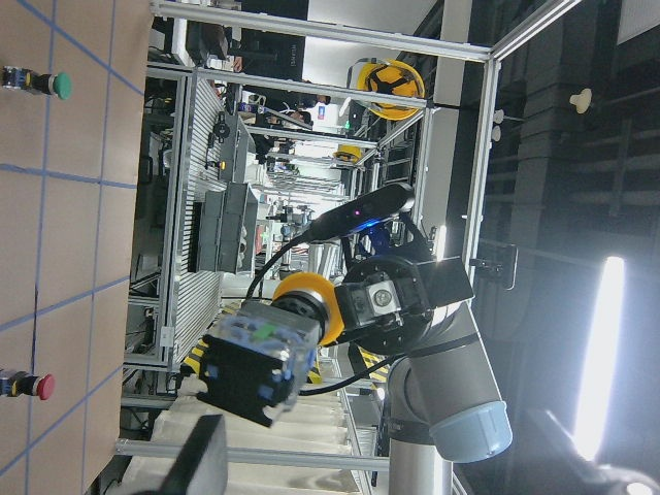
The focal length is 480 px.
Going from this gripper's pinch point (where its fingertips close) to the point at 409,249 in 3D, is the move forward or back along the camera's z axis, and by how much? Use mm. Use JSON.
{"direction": "forward", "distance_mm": 245}

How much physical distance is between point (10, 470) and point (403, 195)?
32.08 inches

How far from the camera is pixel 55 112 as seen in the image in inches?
31.79

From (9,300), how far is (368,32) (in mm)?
1018

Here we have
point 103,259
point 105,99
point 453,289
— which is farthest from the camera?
point 103,259

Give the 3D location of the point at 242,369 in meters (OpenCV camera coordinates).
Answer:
(-0.052, 0.069, 0.275)

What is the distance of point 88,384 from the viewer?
1072mm

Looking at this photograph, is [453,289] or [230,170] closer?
[453,289]

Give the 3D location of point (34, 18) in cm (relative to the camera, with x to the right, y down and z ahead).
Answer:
(-44.9, -34.9, 71.6)

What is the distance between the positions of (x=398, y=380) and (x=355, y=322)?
9.91 inches

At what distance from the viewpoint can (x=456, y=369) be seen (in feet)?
1.452

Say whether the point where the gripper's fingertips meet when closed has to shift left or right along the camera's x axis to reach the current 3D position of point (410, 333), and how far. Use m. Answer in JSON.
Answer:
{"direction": "right", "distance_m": 0.048}

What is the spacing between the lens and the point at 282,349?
27.6 centimetres

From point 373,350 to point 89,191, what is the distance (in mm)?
830

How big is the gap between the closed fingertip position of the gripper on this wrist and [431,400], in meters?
0.319

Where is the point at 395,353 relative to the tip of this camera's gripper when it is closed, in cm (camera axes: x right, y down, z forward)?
(3.7, 2.4, 21.7)

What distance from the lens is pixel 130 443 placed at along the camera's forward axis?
129.8cm

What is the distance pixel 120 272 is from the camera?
120.6 centimetres

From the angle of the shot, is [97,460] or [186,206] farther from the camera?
[186,206]

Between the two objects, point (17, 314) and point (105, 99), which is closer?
point (17, 314)

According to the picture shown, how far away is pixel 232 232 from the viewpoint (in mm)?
2053

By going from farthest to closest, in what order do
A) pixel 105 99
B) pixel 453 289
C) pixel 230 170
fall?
pixel 230 170, pixel 105 99, pixel 453 289

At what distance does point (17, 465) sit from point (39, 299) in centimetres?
27.8

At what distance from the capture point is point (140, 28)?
1.165m

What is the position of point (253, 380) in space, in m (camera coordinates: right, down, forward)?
(-0.046, 0.075, 0.275)

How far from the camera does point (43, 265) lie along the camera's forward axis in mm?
823

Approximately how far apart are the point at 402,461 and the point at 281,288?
0.342 m
